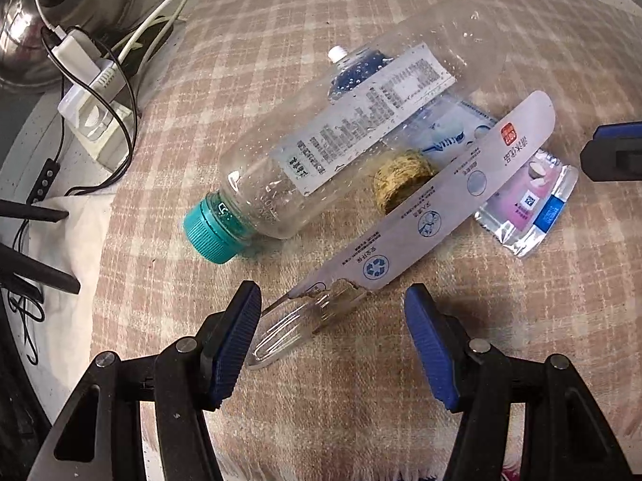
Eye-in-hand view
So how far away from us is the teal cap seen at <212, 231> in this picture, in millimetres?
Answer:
123
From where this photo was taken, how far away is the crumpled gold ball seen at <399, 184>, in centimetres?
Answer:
12.1
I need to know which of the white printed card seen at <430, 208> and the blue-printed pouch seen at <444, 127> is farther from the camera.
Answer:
blue-printed pouch
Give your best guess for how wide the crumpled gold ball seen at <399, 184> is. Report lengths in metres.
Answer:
0.018
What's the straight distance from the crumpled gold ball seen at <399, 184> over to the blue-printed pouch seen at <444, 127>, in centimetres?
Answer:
6.1
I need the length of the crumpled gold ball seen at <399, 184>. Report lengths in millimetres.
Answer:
28
